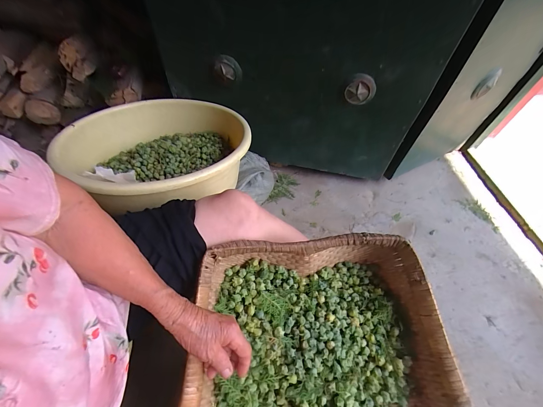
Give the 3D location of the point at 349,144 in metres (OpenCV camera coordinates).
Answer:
(0.253, -0.192, 0.824)

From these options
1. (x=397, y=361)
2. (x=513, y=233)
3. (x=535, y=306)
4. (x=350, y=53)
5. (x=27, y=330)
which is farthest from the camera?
(x=513, y=233)

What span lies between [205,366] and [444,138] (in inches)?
37.53

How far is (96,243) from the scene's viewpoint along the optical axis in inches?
11.33

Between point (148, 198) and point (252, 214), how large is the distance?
0.733 feet

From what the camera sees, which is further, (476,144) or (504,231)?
(476,144)

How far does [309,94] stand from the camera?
727 millimetres

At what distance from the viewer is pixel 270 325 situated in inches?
17.19

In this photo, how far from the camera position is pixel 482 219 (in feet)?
2.787

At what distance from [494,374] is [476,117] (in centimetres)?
74.9

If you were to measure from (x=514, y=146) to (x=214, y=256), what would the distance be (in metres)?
1.304

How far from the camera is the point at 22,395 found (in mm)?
205

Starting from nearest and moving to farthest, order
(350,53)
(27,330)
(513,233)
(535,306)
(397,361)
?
(27,330), (397,361), (350,53), (535,306), (513,233)

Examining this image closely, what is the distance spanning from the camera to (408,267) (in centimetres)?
44.4

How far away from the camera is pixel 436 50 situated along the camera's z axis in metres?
0.547

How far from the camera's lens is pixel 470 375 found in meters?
0.607

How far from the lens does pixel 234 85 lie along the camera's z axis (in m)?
0.805

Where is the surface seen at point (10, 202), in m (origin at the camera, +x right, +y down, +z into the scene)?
(-0.212, -0.001, 0.207)

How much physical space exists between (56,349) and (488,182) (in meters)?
1.226

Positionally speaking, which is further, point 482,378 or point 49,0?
point 49,0

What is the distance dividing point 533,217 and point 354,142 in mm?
655

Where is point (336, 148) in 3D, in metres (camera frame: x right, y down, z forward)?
(0.217, -0.183, 0.855)

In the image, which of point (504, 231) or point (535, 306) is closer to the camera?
point (535, 306)
